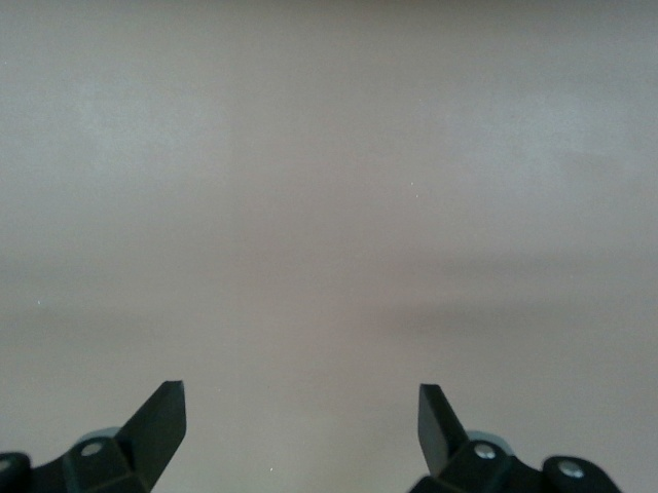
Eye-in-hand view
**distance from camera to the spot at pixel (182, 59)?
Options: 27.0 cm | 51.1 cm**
51.1 cm

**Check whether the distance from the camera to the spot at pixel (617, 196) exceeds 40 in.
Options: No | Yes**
No

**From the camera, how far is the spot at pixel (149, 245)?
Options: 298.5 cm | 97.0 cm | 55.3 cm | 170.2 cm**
55.3 cm

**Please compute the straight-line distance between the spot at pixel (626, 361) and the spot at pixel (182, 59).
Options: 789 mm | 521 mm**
789 mm

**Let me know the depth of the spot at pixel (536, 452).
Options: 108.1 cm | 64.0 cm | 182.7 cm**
64.0 cm

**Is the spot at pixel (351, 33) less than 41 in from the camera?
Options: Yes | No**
Yes

